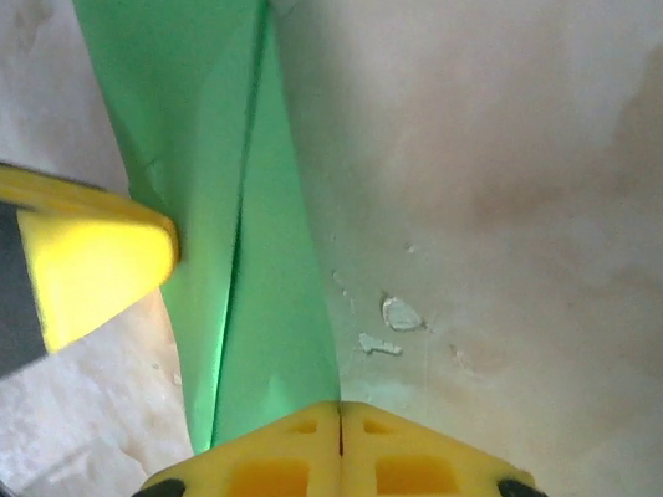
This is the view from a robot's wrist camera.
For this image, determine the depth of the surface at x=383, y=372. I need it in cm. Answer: 10.4 cm
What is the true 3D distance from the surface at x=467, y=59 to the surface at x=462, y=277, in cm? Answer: 3.8 cm
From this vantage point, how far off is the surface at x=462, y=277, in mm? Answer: 88 mm
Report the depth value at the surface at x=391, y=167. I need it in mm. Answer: 95 mm
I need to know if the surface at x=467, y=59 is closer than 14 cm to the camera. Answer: Yes
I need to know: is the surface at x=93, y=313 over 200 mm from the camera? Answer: No
